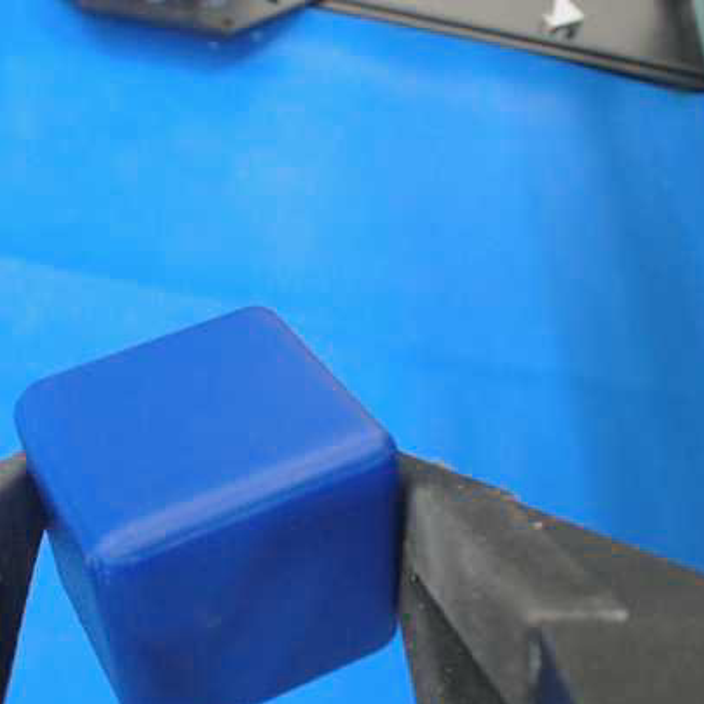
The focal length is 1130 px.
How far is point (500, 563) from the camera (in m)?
0.101
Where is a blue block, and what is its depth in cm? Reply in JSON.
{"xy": [213, 542], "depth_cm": 13.0}
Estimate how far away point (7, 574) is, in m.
0.139
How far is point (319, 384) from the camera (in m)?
0.146
